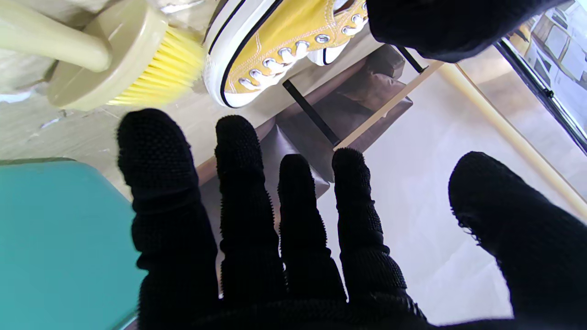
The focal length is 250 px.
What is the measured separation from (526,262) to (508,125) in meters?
1.06

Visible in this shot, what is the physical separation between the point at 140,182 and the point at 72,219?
0.19m

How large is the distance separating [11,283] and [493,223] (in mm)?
219

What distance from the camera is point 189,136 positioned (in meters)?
0.38

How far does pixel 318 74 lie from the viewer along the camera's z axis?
557 mm

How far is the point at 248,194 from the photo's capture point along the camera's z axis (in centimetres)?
7.9

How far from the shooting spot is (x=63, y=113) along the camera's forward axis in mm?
180

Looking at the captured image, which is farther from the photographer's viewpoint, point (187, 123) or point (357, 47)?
point (357, 47)

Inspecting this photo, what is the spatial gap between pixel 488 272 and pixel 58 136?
0.86m

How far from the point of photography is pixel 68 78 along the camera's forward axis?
0.478ft

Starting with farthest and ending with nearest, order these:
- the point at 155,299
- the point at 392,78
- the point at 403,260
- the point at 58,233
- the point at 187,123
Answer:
the point at 392,78 → the point at 403,260 → the point at 187,123 → the point at 58,233 → the point at 155,299

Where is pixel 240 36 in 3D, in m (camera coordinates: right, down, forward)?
(-0.048, -0.103, 0.204)

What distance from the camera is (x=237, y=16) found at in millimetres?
196

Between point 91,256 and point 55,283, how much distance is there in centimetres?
3.1

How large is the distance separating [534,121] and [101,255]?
122.3 centimetres

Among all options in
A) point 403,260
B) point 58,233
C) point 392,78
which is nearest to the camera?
point 58,233

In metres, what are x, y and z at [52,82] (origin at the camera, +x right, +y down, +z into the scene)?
(-0.150, -0.049, 0.150)

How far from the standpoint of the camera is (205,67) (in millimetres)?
232

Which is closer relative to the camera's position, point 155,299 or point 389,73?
point 155,299

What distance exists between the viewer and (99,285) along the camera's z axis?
0.543ft

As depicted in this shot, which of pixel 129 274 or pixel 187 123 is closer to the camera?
pixel 129 274

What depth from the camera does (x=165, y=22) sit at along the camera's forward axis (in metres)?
0.15

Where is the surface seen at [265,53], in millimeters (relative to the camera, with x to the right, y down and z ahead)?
(-31, -98, 225)
